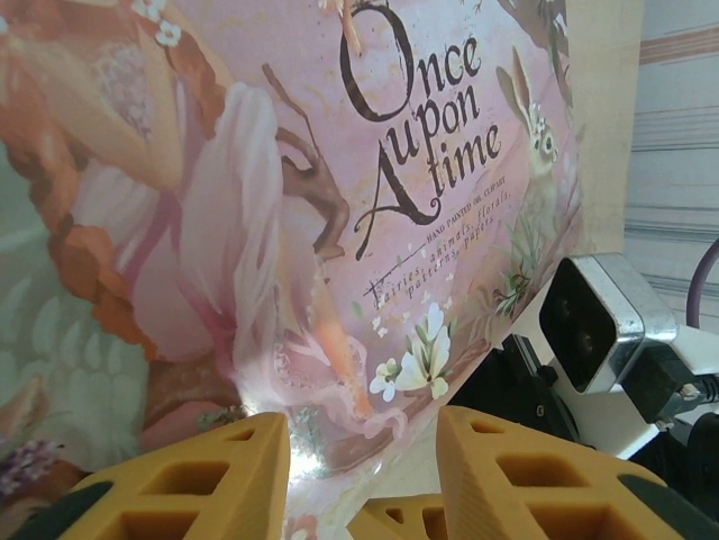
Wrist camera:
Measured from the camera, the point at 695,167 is 53.6 cm away.
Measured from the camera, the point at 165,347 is 7.8 cm away.
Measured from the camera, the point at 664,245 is 57.8 cm away.
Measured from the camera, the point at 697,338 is 14.1 cm away.
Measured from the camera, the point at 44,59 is 6.0 cm away.
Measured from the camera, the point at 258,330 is 9.0 cm away.
